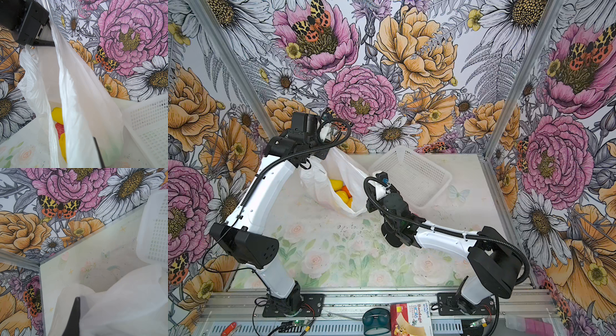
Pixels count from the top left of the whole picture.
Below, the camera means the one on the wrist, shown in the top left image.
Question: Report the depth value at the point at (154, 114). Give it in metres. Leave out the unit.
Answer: 0.346

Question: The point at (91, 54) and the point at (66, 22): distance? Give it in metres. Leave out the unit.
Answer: 0.242

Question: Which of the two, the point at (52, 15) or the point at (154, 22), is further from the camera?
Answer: point at (52, 15)

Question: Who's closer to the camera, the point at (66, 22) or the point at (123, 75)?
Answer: point at (123, 75)

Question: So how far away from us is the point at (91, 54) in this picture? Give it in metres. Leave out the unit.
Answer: 0.599

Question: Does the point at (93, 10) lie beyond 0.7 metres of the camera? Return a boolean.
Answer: False

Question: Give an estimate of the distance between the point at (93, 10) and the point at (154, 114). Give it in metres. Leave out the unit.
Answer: 0.525

